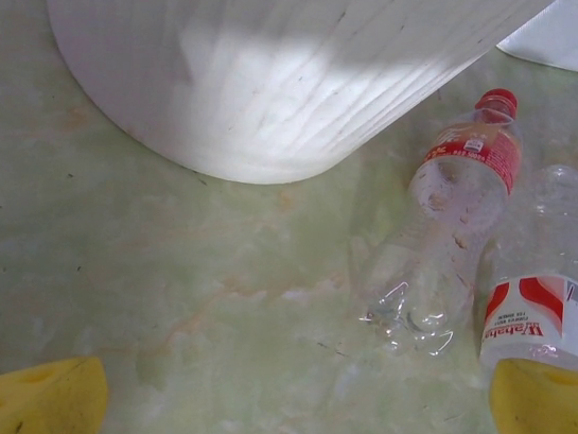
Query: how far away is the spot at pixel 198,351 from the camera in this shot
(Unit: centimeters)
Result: approximately 20.0 centimeters
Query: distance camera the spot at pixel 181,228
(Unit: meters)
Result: approximately 0.220 meters
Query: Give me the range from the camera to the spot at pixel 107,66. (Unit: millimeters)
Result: approximately 193 millimeters
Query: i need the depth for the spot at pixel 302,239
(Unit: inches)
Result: approximately 9.9 inches
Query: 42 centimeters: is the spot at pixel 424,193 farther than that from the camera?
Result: no
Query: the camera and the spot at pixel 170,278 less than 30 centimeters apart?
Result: yes
